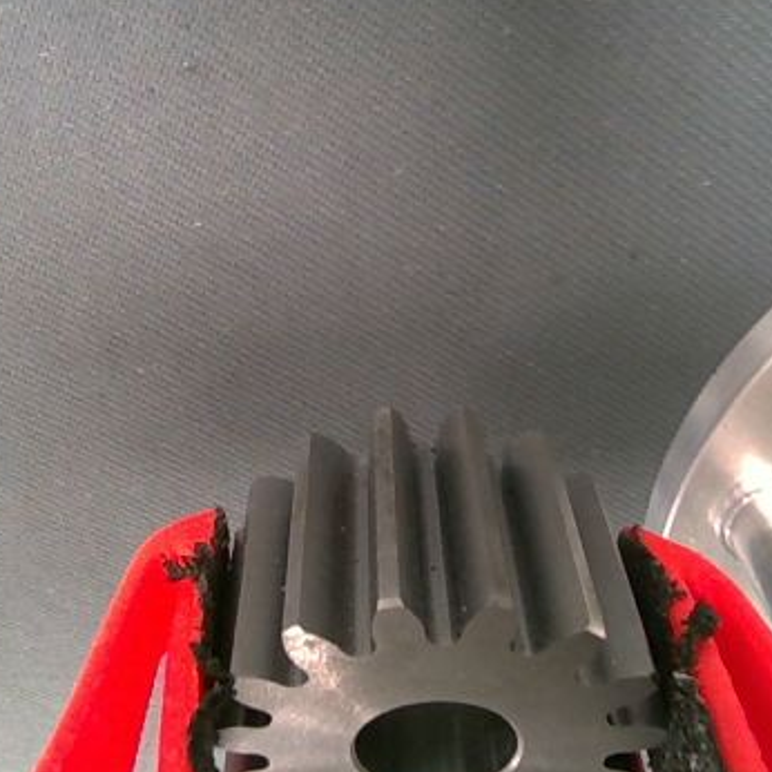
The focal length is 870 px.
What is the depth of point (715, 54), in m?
0.097
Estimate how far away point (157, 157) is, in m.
0.104
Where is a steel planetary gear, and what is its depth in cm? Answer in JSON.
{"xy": [440, 659], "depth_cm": 7.3}
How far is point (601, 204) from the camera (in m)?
0.106
